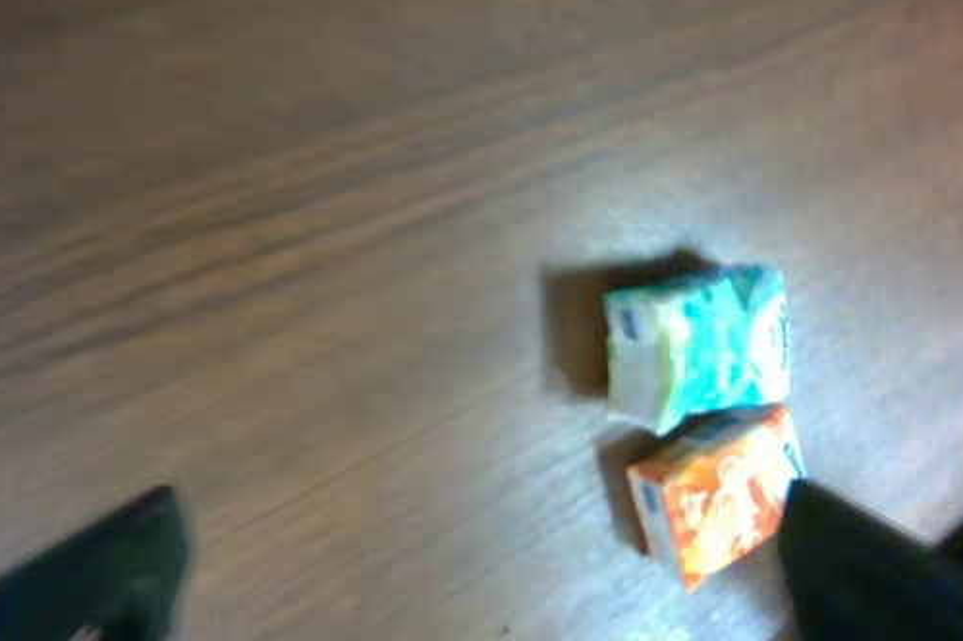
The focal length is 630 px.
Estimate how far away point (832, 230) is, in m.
0.297
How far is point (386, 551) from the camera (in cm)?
22.5
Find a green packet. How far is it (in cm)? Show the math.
Location: (697, 325)
Endpoints: (681, 278), (711, 410)
Size in pixels = √((711 - 681)² + (410 - 278)²) = 135 px
Real size ≈ 5.1 cm
Distance = focal length × real size / size in pixels = 630 × 5.1 / 135 = 23.8 cm
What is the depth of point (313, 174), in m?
0.196
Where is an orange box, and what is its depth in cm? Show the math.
Location: (709, 487)
Endpoints: (647, 537), (797, 442)
Size in pixels = √((797 - 647)² + (537 - 442)²) = 178 px
Real size ≈ 7.6 cm
Distance = focal length × real size / size in pixels = 630 × 7.6 / 178 = 26.9 cm
